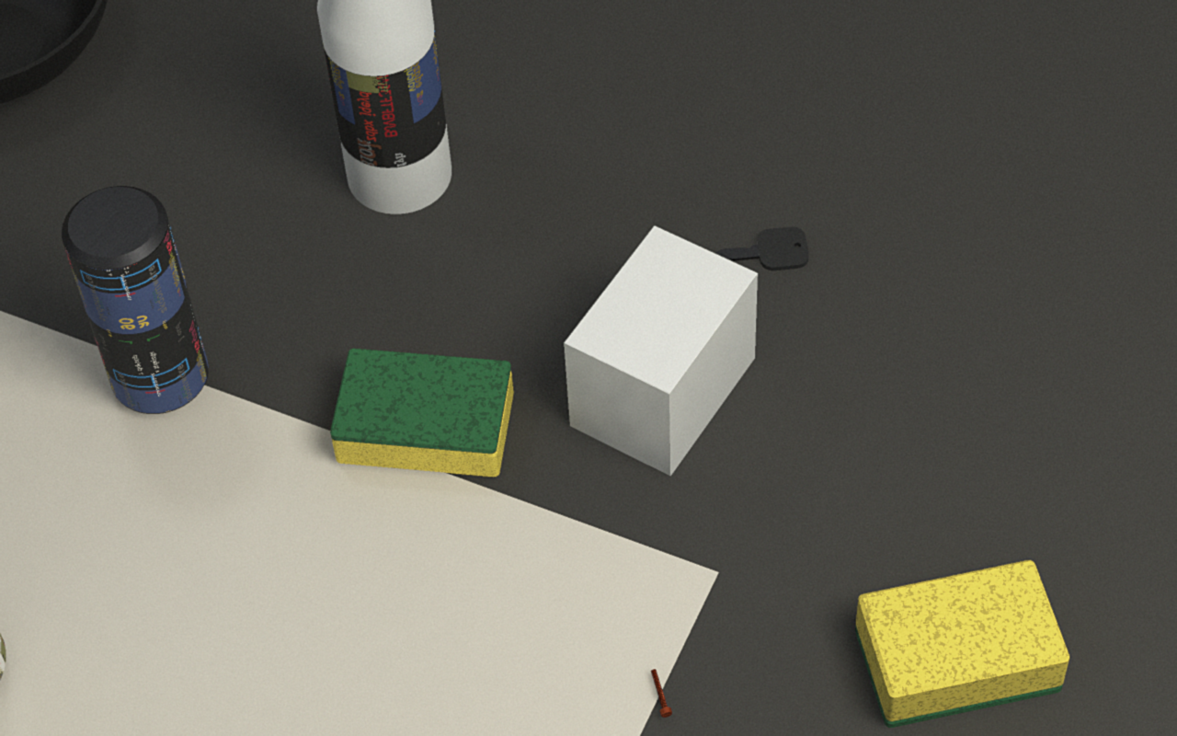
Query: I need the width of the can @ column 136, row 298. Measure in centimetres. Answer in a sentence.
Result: Width-wise, the can @ column 136, row 298 comes in at 5.2 centimeters.
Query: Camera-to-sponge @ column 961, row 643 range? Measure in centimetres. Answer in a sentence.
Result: The camera's distance to the sponge @ column 961, row 643 comes out to 117.6 centimeters.
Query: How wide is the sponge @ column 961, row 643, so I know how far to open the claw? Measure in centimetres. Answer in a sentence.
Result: The true width of the sponge @ column 961, row 643 is 6.5 centimeters.
